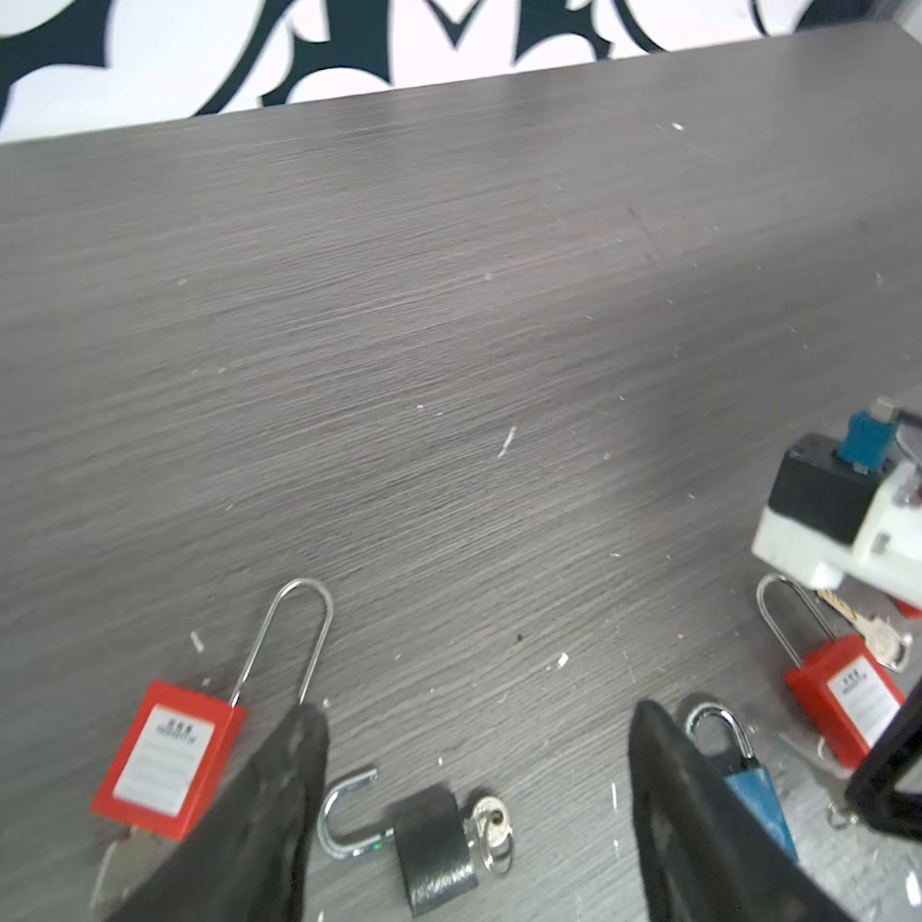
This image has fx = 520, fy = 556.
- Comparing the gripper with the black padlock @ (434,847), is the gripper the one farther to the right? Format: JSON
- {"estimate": true}
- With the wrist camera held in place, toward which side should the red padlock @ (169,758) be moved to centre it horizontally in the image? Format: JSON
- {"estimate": "right"}
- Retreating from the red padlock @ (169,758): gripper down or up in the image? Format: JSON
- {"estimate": "up"}
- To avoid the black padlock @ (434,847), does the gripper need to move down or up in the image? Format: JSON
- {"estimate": "up"}
